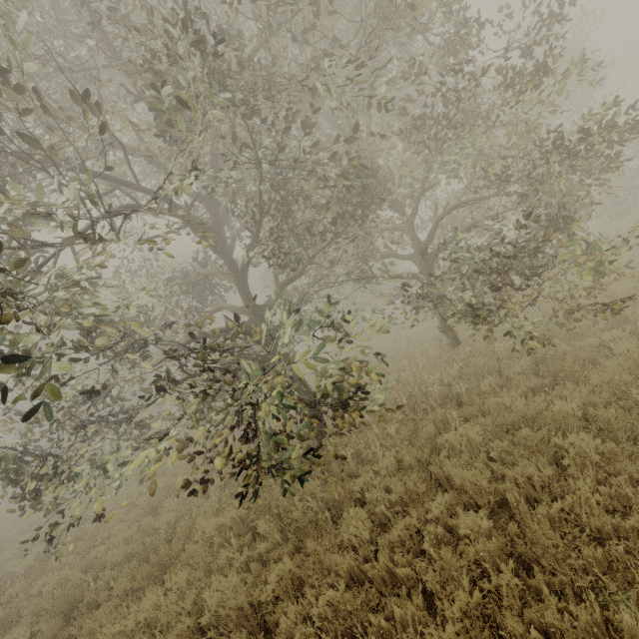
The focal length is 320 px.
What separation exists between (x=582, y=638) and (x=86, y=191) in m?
6.47

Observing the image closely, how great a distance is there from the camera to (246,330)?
7863mm

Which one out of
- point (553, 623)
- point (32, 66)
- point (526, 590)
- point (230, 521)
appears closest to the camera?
point (553, 623)

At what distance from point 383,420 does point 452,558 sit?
86.3 inches

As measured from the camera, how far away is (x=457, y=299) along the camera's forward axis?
7.43 metres

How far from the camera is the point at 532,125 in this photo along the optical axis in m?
6.45

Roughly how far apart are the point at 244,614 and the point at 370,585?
6.09 feet

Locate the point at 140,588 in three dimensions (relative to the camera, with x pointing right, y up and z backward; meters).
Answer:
(-3.72, -5.59, -6.63)

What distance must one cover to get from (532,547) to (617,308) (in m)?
4.76

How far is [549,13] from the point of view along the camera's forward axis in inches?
244

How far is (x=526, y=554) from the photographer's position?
3.66 metres

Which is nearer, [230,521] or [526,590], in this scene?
[526,590]

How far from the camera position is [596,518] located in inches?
143

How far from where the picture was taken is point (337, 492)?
6012 millimetres

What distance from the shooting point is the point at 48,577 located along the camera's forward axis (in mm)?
8109

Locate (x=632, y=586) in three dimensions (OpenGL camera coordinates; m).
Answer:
(3.03, -2.59, -3.09)

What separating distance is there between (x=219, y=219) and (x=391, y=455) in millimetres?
7602

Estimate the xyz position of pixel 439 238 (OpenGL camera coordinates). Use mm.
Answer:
(5719, 3868, -15188)

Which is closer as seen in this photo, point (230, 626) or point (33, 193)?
point (230, 626)

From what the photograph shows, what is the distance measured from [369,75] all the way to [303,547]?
800 cm

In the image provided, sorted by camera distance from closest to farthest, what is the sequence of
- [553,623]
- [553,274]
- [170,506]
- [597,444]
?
[553,623] → [597,444] → [553,274] → [170,506]

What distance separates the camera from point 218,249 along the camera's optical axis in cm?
885

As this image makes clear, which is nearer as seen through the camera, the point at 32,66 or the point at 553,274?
the point at 32,66
